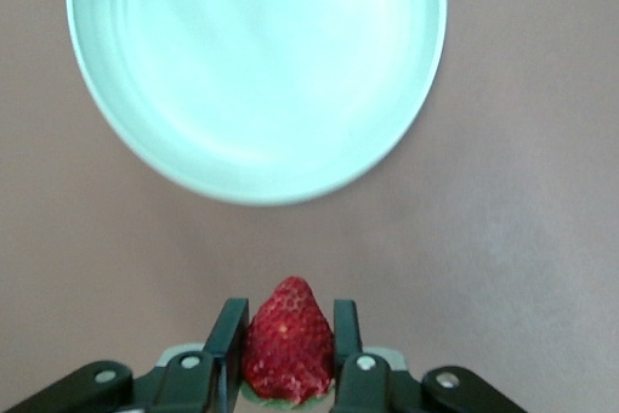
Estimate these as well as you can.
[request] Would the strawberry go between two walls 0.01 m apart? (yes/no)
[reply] No
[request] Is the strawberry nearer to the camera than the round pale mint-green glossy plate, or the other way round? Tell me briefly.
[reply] The strawberry.
